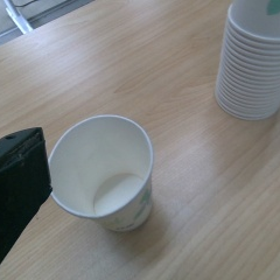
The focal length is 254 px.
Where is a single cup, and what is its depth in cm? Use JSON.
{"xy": [105, 172], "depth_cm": 23.9}
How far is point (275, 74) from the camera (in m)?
0.215
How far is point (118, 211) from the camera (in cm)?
15.3
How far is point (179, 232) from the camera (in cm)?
21.2
